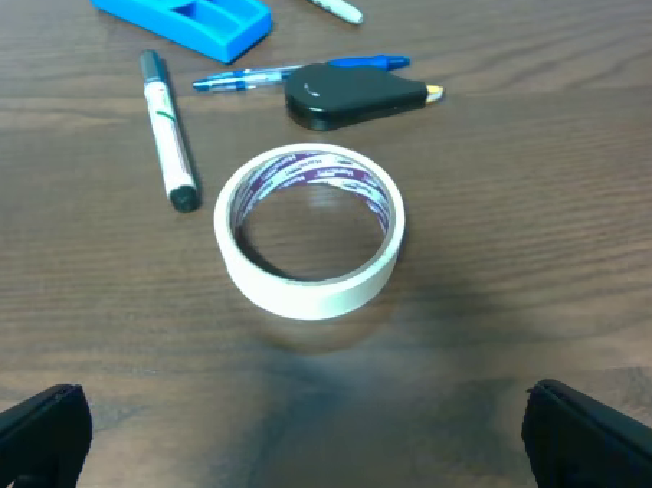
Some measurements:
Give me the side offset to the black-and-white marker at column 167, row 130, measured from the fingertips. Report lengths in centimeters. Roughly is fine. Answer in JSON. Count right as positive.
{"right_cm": -8}
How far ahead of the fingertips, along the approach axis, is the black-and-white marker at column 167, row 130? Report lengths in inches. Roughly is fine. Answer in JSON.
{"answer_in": 8}
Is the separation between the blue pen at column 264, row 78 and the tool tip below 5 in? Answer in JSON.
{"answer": false}
